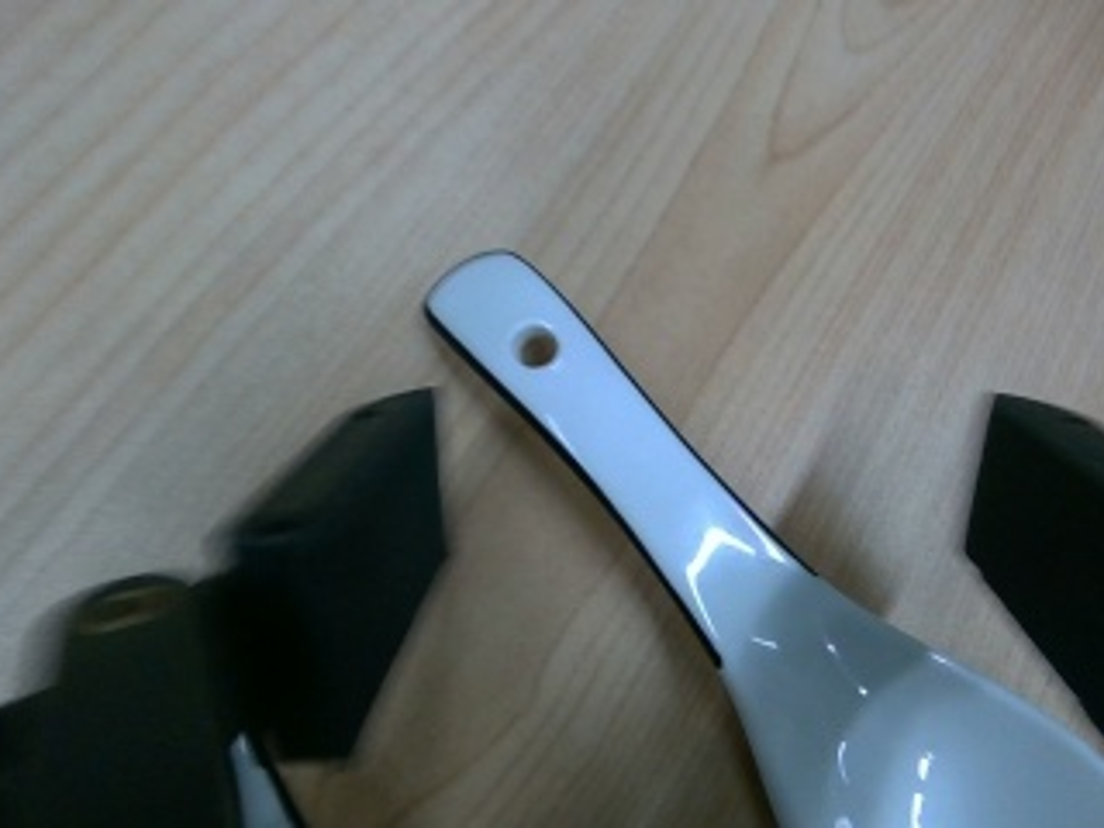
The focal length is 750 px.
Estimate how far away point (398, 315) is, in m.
0.115
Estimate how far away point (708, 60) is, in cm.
13.8
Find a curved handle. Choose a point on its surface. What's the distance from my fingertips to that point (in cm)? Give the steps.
Where the fingertips would meet: pixel (702, 464), depth ≈ 11.4 cm
Curved handle: pixel (498, 312), depth ≈ 11.2 cm
Forward = object depth - fingertip depth = 11.2 - 11.4 = -0.2 cm
Right of the fingertips ≈ -3.0 cm
Down from the fingertips ≈ -2.3 cm
Straight-line distance = √(forward² + right² + down²) = √((-0.2)² + (-3.0)² + (-2.3)²) = 3.8 cm
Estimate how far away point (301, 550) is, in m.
0.061
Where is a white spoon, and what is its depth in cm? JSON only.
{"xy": [895, 743], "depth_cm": 8.5}
